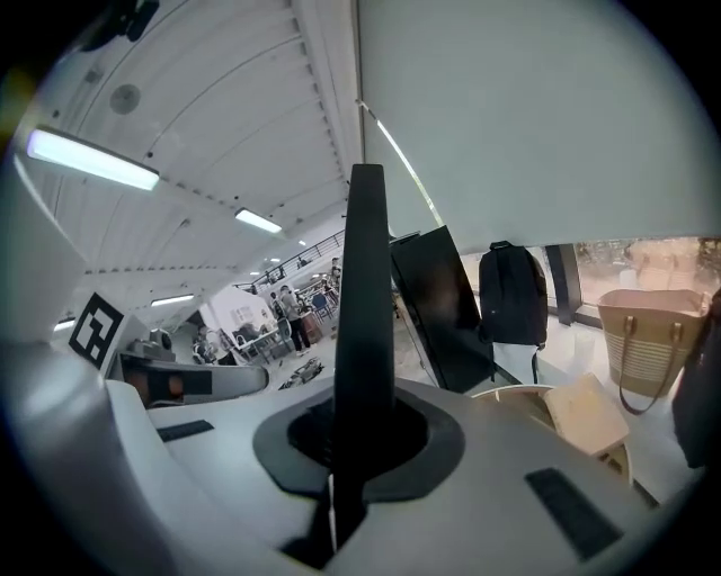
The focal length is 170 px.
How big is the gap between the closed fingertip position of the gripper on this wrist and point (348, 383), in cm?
3.9

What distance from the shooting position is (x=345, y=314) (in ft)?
0.26

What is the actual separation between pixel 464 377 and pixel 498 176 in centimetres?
116.1

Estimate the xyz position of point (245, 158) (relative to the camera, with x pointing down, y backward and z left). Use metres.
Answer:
(-1.629, -1.549, 1.476)

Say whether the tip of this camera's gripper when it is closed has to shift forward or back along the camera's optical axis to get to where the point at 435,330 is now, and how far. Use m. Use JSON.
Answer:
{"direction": "forward", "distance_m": 0.808}

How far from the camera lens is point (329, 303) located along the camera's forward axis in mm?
4624

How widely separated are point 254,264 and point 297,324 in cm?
239.2

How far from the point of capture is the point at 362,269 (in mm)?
86

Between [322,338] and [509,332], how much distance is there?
4.06 m

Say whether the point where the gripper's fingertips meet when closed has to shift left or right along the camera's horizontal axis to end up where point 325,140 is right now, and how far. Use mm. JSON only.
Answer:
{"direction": "left", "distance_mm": 554}

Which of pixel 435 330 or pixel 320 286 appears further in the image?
pixel 320 286

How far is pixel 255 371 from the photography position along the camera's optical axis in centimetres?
13.0

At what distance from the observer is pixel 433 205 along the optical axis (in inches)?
50.42

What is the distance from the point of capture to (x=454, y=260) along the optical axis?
2.897ft

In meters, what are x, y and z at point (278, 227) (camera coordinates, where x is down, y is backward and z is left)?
(-1.223, -3.096, 1.700)

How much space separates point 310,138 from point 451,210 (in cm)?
215.8

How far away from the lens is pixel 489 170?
598 millimetres

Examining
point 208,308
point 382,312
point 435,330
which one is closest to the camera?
point 382,312

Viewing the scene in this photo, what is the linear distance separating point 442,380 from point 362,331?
1.15 m

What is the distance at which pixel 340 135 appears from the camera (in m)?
1.85

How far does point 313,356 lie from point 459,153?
3596mm

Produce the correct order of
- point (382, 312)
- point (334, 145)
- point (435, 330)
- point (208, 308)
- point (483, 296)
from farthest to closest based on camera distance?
point (208, 308) > point (334, 145) > point (435, 330) > point (483, 296) > point (382, 312)

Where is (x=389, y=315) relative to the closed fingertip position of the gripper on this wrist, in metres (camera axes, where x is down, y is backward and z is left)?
(-0.040, 0.028, -0.019)

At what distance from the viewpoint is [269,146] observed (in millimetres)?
1612

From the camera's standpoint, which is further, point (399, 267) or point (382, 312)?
point (399, 267)

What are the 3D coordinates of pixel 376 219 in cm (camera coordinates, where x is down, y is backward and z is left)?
(-4.1, -9.6, -0.8)

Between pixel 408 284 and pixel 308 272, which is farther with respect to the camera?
pixel 308 272
